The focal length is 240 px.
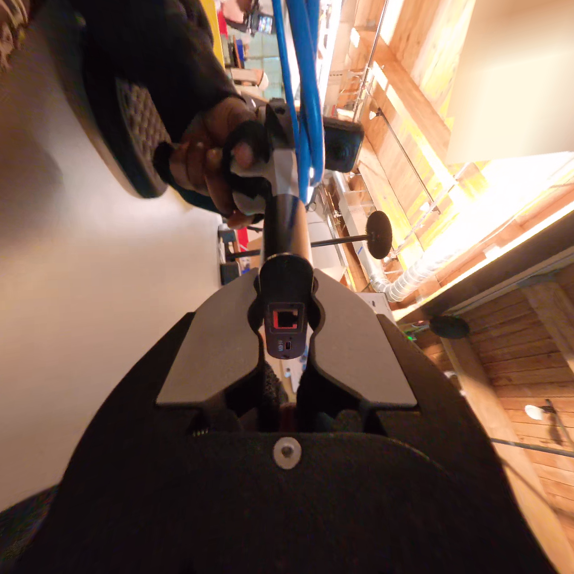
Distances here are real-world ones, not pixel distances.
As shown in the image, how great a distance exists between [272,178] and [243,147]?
3.0 centimetres

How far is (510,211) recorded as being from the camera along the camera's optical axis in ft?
5.853

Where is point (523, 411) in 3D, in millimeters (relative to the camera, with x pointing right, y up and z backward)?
(2557, -1349, -2603)

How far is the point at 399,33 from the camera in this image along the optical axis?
11.587 feet

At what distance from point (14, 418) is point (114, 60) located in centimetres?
24.5

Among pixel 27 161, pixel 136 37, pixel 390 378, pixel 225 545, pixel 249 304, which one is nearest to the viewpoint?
pixel 225 545

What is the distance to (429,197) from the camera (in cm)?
344.7

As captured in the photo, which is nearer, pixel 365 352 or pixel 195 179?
pixel 365 352

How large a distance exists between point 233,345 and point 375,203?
465.0cm

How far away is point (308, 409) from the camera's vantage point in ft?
0.388

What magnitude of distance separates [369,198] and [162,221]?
5.099 meters

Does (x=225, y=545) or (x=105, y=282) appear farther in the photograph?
(x=105, y=282)

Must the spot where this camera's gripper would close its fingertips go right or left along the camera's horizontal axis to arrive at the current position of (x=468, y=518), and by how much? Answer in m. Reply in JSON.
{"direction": "right", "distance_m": 0.032}

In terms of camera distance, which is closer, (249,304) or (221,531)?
(221,531)

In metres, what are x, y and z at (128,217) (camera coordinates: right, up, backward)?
(-0.145, 0.064, -0.221)

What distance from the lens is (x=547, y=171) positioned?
1489 mm

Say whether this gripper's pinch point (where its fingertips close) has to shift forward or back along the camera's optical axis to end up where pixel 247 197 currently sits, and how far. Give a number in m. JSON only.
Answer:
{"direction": "forward", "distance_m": 0.050}

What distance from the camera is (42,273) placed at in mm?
122

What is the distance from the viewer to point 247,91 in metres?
3.362

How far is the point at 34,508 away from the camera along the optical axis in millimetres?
97

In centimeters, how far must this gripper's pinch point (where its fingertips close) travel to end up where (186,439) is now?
10.3

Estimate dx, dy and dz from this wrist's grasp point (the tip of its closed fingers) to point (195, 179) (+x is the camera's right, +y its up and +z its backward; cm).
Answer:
(-7.5, 8.1, -5.4)

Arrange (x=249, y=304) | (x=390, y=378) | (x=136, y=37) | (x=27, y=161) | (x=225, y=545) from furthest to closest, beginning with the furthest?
(x=136, y=37) > (x=27, y=161) > (x=249, y=304) > (x=390, y=378) > (x=225, y=545)

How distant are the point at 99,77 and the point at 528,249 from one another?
2113 mm

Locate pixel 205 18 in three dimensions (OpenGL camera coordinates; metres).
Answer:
(-0.069, 0.228, -0.205)

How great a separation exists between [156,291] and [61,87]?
0.169m

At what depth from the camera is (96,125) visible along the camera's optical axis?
7.48 inches
